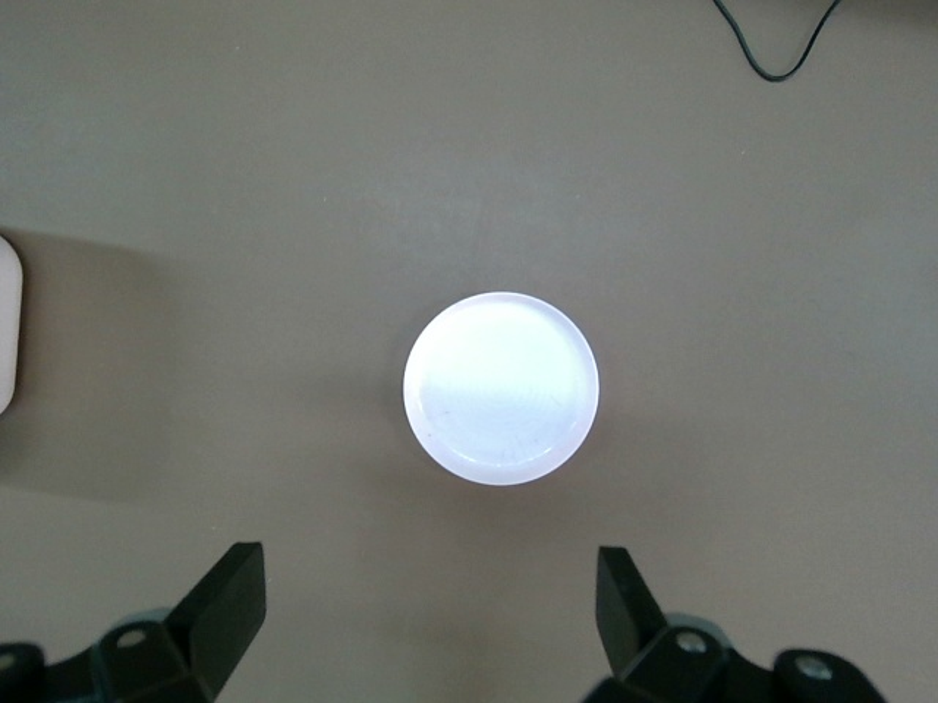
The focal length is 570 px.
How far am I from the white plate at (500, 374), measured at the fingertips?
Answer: It measures 39.3 cm.
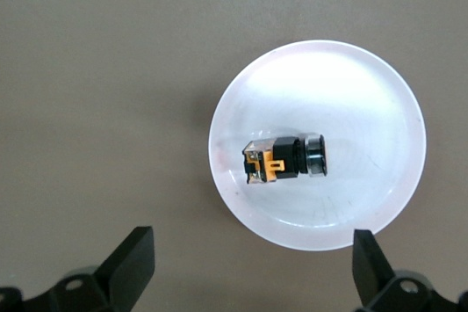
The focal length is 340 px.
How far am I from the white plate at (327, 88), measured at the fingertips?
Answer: It measures 16.4 cm.
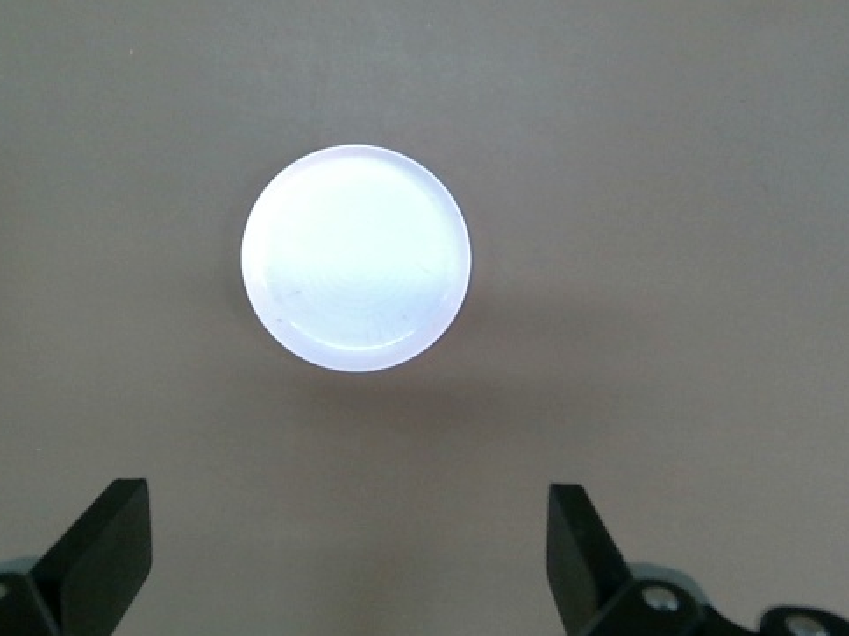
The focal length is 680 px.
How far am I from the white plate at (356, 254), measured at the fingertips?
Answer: It measures 40.5 cm.
